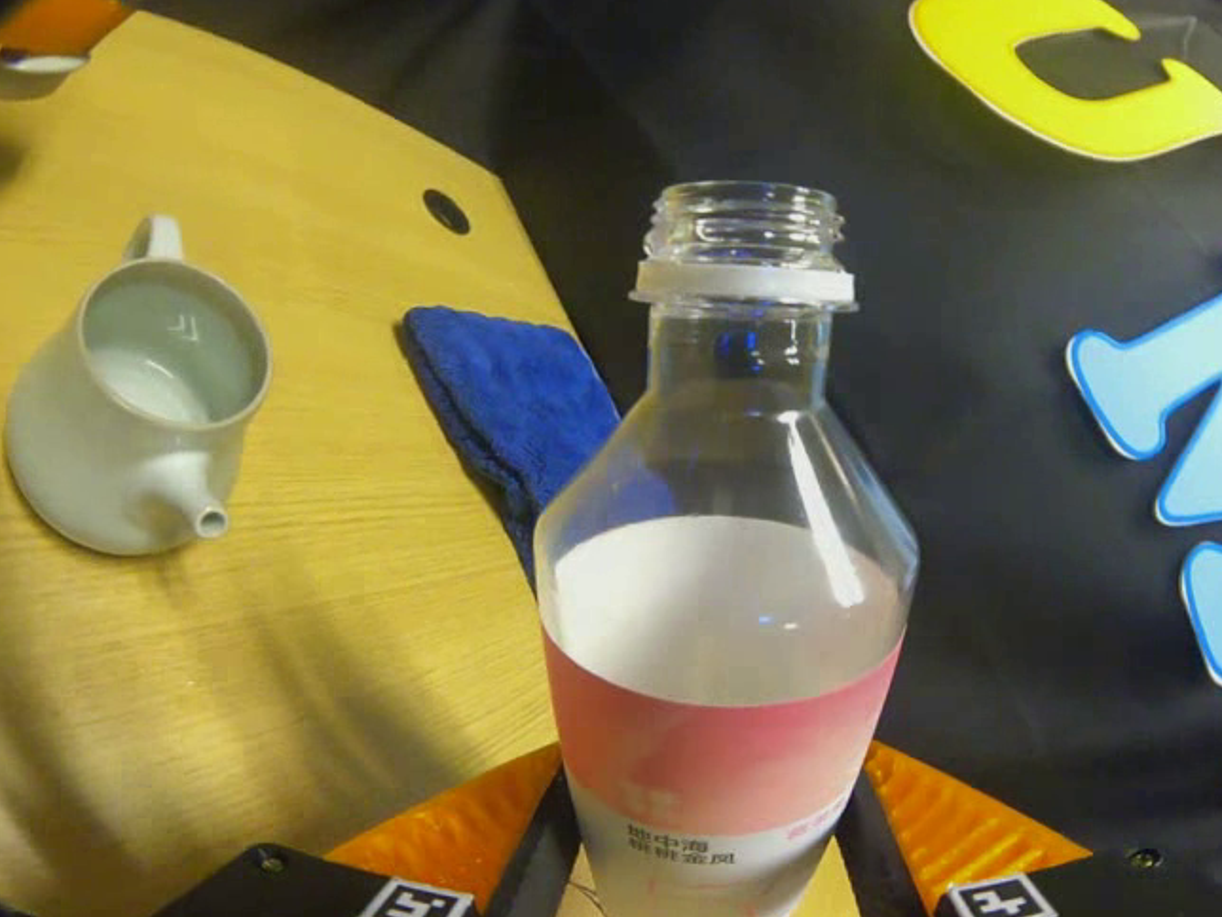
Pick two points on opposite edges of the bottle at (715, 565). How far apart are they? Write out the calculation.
Real span ~ 5.4 cm
Edge pixels: (539, 588), (915, 539)
Span in pixels = sqrt((915 - 539)**2 + (588 - 539)**2) = 379 px
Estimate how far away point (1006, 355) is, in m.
0.434
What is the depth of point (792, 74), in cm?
44.1
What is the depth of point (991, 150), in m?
0.422
